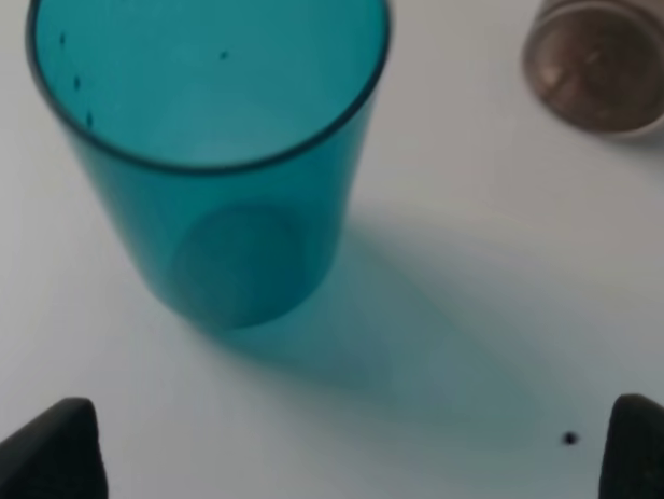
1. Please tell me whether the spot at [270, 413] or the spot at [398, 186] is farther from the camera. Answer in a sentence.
Checking the spot at [270, 413] against the spot at [398, 186], the farther from the camera turns out to be the spot at [398, 186].
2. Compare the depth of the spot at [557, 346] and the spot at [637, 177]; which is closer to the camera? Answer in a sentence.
Out of the spot at [557, 346] and the spot at [637, 177], closest to the camera is the spot at [557, 346].
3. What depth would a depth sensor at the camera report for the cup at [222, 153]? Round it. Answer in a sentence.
As far as I can tell, the cup at [222, 153] is 25 cm from the camera.
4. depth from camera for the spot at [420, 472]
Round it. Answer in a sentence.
The range from the camera to the spot at [420, 472] is 20 cm.
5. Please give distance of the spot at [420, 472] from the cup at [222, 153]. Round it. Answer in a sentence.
The segment joining the spot at [420, 472] and the cup at [222, 153] has a length of 13 cm.
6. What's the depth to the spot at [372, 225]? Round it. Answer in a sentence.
The spot at [372, 225] appears at a camera distance of 24 cm.
